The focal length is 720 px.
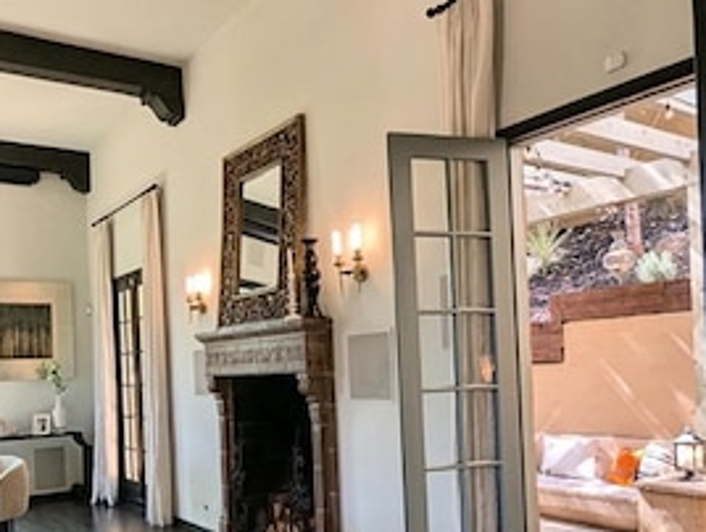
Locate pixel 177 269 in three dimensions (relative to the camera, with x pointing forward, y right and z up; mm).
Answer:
(6670, -1659, -69)

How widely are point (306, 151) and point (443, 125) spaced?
1.41 m

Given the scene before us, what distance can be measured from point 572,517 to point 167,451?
3.76 m

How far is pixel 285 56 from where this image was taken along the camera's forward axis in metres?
5.26

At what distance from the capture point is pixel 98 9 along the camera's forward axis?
5.50m

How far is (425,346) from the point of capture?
3.85 m

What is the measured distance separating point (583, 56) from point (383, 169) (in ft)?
4.37

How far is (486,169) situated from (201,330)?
127 inches

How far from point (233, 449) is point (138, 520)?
2.13 metres

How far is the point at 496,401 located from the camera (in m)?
3.43

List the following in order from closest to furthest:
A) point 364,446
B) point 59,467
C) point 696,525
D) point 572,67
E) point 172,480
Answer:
point 572,67 → point 364,446 → point 696,525 → point 172,480 → point 59,467

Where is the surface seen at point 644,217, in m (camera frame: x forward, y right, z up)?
(7.62, 2.85, 0.42)

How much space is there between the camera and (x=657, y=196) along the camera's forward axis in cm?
746

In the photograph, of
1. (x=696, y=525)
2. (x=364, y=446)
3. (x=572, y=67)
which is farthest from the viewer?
(x=696, y=525)

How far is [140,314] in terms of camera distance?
746 centimetres

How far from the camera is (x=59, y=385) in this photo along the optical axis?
328 inches

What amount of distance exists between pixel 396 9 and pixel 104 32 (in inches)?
107

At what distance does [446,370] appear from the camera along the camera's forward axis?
3772 millimetres

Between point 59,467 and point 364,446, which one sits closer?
point 364,446

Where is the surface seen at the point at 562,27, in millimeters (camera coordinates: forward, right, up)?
(3432, 892, 1009)

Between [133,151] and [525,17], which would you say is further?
[133,151]

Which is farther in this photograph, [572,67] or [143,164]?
[143,164]

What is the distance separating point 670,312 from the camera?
7.20 m
